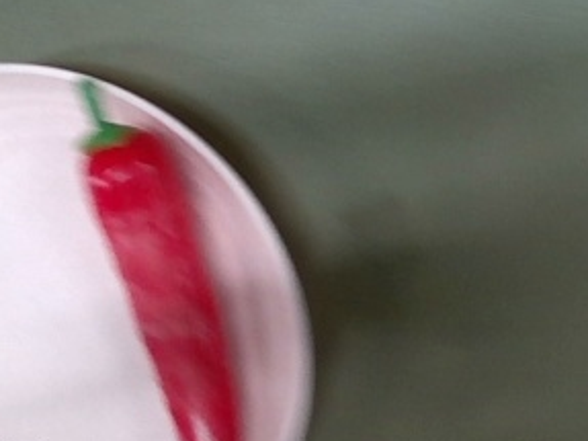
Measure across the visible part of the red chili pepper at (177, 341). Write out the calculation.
Physical span: about 2.8 cm
Endpoints: (147, 351), (227, 326)
Apparent span = sqrt((227 - 147)^2 + (351 - 326)^2) = 84 px
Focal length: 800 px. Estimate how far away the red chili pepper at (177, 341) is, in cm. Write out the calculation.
Distance from the camera = focal length * physical span / apparent span = 800 * 2.8 / 84 = 26.7 cm
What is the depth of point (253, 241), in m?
0.265
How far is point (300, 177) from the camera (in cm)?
27.9
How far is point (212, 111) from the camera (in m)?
0.278
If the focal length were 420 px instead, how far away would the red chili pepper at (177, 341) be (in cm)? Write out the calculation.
Distance from the camera = focal length * physical span / apparent span = 420 * 2.8 / 84 = 14.0 cm
